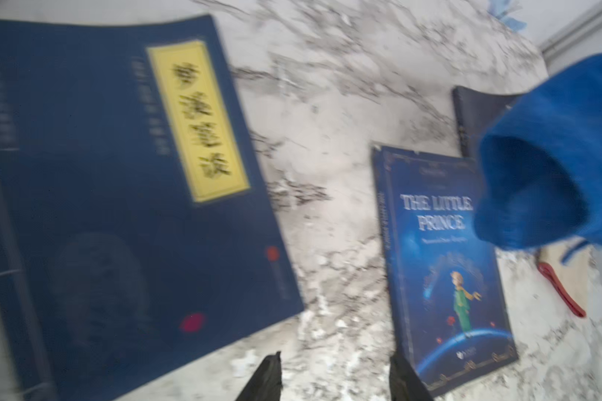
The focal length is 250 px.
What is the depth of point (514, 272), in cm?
32.9
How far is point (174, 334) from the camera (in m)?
0.13
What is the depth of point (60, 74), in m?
0.13
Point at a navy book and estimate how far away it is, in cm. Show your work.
Location: (138, 262)
Opposite edges: (69, 26), (168, 371)
Size in the image = sqrt((168 - 69)^2 + (371 - 26)^2) = 359 px
True size ≈ 18.7 cm
Distance = focal length * true size / size in the image = 250 * 18.7 / 359 = 13.0 cm
